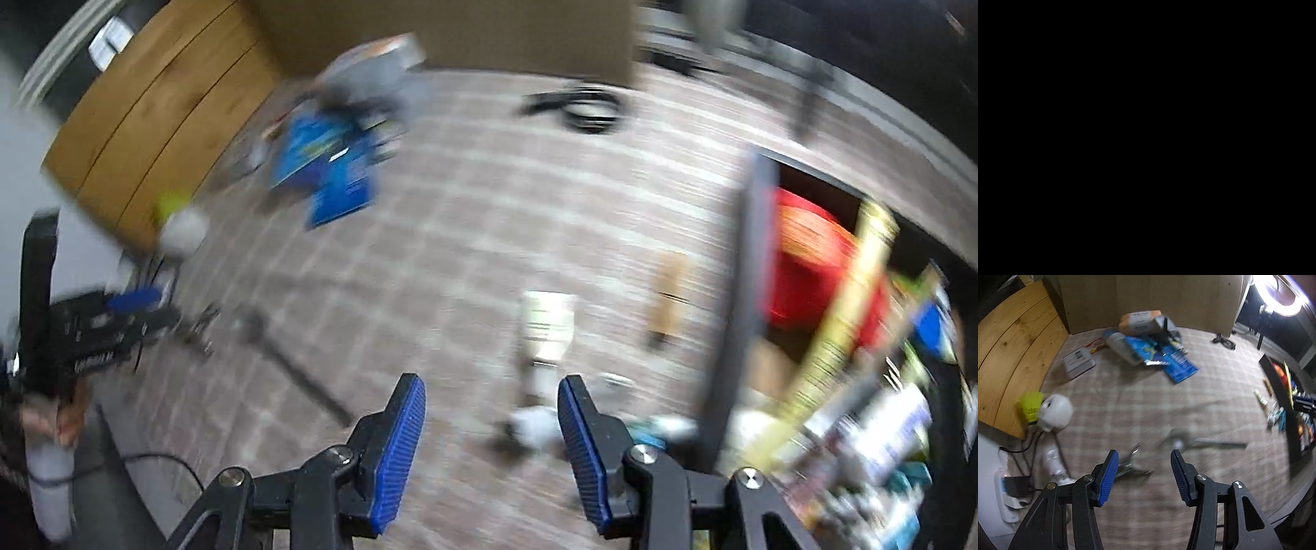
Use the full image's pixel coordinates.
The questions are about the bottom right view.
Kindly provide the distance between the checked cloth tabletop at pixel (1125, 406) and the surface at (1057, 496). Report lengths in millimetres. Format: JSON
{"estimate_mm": 162}
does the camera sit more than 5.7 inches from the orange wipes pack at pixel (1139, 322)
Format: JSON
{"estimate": true}
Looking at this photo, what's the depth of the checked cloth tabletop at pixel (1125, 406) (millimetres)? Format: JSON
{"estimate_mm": 200}
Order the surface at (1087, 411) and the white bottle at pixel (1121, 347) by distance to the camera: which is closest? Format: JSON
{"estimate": "surface at (1087, 411)"}
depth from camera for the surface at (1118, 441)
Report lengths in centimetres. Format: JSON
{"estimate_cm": 17.9}
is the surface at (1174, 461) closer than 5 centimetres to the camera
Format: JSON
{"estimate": false}
